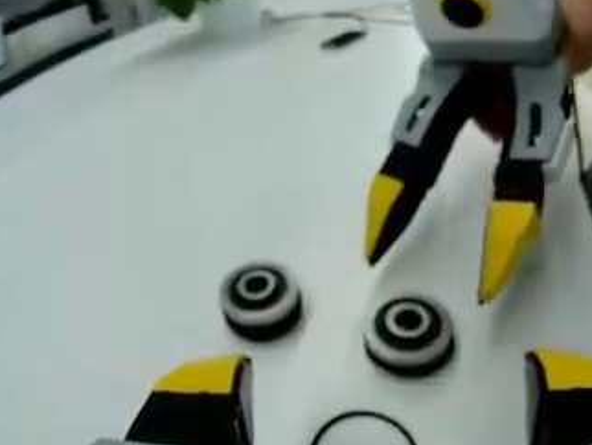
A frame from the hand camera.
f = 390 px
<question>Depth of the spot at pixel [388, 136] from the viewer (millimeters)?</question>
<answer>345</answer>
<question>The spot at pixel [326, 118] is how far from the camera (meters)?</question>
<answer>0.392</answer>
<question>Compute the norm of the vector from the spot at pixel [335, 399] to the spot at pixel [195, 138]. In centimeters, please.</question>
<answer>30.2</answer>
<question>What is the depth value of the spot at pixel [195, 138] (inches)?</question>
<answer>15.3</answer>
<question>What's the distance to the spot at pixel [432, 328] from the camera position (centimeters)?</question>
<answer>16.6</answer>
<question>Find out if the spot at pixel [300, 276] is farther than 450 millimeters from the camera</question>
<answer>Nope</answer>
